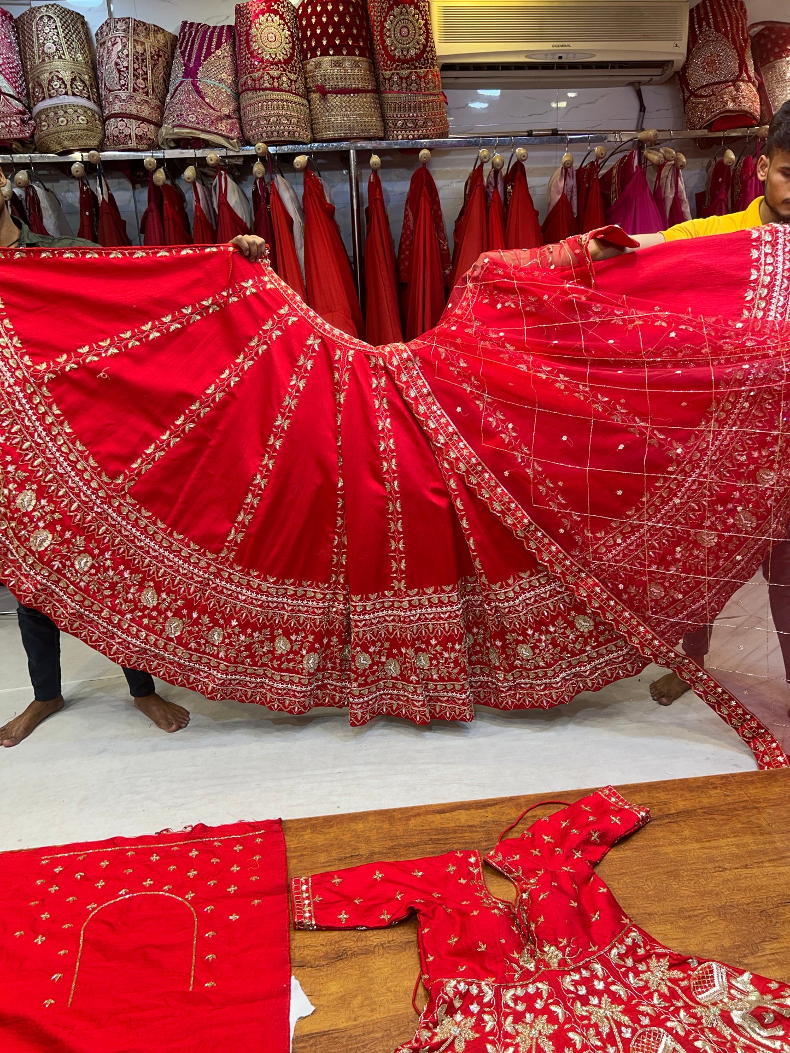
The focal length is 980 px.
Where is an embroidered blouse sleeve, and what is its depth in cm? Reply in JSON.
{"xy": [573, 833], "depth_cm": 209.9}
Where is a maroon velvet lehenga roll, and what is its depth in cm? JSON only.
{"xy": [133, 80], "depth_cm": 335.8}
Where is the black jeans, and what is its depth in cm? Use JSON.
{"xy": [51, 657], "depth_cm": 268.8}
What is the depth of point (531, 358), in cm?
245.5
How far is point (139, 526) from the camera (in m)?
2.380
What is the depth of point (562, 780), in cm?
235.9
